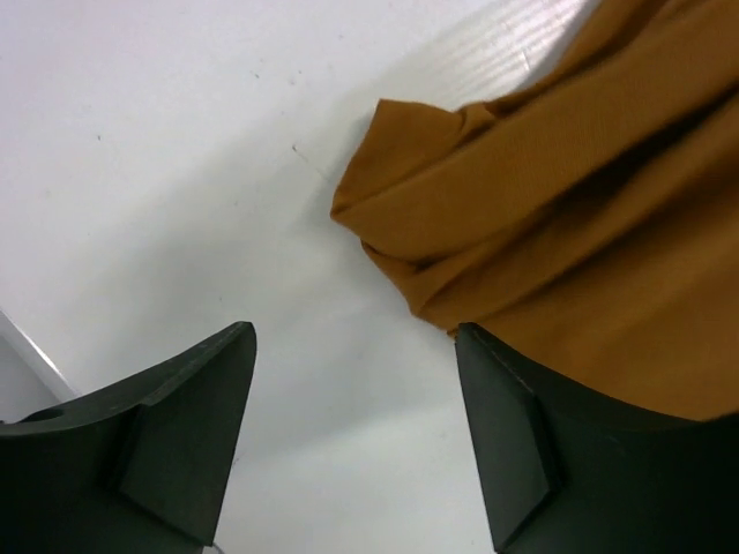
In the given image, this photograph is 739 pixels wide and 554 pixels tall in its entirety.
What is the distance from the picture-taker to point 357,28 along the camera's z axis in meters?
0.17

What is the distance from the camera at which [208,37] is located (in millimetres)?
179

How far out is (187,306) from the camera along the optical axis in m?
0.22

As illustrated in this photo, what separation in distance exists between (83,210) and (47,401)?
0.12 metres

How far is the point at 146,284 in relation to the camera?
21.9 cm

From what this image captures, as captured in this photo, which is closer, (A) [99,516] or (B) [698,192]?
(A) [99,516]

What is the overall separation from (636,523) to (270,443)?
0.717 ft

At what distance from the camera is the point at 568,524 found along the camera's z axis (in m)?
0.07

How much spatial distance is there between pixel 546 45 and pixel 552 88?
0.68 inches

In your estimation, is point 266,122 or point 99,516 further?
point 266,122

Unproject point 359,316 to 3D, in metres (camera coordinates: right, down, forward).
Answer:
(-0.006, 0.016, 0.215)

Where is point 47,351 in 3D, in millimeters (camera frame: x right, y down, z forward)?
(-173, 36, 237)

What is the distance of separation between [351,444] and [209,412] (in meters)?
0.15

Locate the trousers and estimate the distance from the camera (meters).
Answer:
(554, 231), 0.185 meters

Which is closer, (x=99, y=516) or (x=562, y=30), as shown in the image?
(x=99, y=516)

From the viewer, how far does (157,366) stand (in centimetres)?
10.3

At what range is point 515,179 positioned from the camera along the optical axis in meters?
0.17

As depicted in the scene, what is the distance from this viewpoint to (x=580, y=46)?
0.538 ft
